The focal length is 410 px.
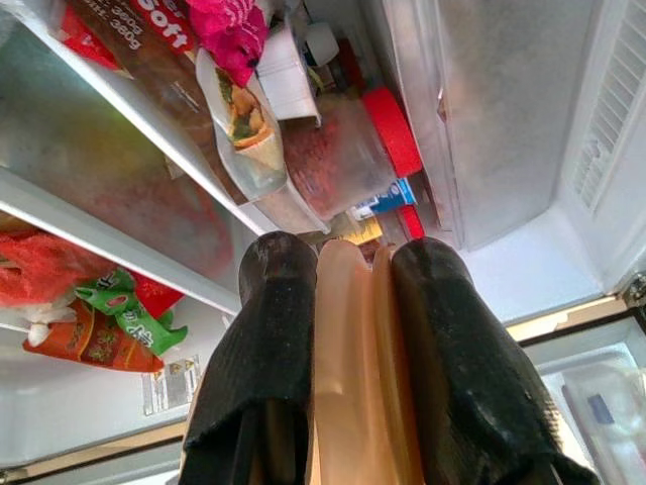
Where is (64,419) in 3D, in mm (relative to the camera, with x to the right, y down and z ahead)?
(-474, 319, 731)

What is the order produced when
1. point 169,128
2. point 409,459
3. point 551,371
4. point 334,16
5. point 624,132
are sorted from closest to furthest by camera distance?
point 409,459 → point 169,128 → point 624,132 → point 551,371 → point 334,16

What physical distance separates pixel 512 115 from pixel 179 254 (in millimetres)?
428

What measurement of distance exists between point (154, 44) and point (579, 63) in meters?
0.336

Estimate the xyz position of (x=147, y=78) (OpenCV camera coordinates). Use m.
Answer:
(-0.112, -0.104, 0.253)

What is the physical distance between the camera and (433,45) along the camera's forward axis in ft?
0.952

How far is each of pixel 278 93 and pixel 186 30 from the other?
0.387 ft

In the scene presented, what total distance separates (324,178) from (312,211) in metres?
0.046

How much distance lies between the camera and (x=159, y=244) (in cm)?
51.0

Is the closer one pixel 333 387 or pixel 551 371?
pixel 333 387

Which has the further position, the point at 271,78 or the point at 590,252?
the point at 590,252

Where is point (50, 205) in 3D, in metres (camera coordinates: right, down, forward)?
(-0.254, -0.035, 0.372)

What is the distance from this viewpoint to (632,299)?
50.6cm

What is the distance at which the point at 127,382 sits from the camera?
0.710 meters

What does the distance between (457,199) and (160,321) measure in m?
0.453

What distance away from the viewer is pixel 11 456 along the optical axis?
0.723 metres

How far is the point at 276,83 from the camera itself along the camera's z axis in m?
0.369

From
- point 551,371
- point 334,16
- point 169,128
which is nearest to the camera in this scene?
point 169,128

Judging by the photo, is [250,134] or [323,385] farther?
[250,134]

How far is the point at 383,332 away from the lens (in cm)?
8.0

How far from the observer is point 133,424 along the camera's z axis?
2.244 feet

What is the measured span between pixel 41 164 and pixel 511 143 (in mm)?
461

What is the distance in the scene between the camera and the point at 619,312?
511 mm
